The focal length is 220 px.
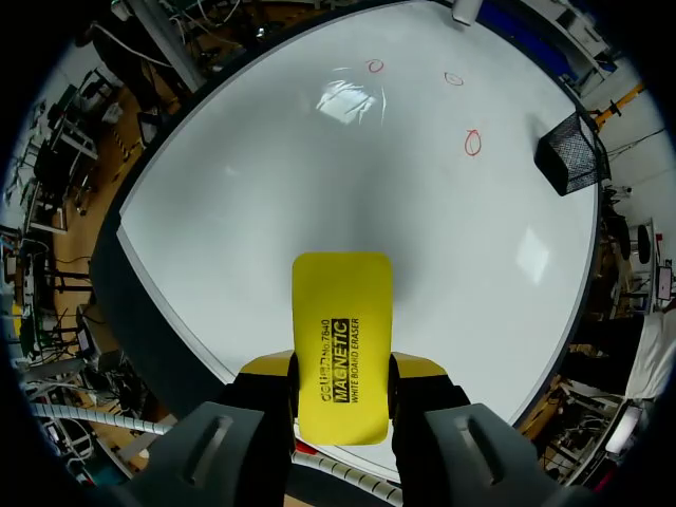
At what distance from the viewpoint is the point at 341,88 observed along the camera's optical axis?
0.199 metres

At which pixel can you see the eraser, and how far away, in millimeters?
(341, 327), 92 millimeters

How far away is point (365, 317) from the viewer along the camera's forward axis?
0.093 m

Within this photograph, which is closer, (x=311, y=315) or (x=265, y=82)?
(x=311, y=315)

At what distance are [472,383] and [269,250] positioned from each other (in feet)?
0.769

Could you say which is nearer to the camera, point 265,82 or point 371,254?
point 371,254

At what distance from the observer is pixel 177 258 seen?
7.11 inches

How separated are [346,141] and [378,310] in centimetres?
16.6

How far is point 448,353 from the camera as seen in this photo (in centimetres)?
17.4

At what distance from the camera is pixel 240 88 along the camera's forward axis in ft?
0.657

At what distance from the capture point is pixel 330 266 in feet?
0.325

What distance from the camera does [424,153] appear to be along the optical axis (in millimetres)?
191

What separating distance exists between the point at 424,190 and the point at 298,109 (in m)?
0.156

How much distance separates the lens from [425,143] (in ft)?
0.631

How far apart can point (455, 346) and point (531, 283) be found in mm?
118

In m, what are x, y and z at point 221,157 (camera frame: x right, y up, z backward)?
(-0.128, 0.105, -0.190)

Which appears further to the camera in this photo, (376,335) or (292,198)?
(292,198)

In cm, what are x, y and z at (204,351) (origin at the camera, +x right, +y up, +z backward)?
(-13.5, -9.0, -17.3)
